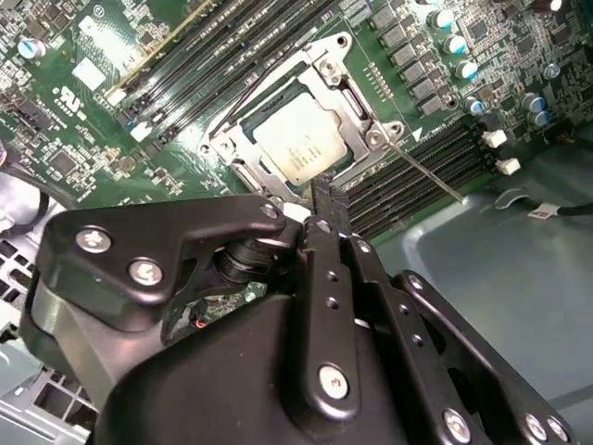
Input: How far is the cpu cover at pixel (347, 87) away from pixel (112, 318)?
Output: roughly 0.165 m
Input: I'd like the distance from the camera to pixel (215, 165).
Output: roughly 0.217 m
Input: Tell me the distance from the viewpoint to the cpu cover at pixel (347, 87).
Output: roughly 0.193 m
Input: Please verify whether the lens is less than 0.41 m from pixel (309, 83). (Y/N)
Output: Y
Input: I'd like the distance from the camera to pixel (463, 245).
Output: roughly 0.209 m
Input: From the camera, how far is pixel (539, 120)?
Output: roughly 0.196 m
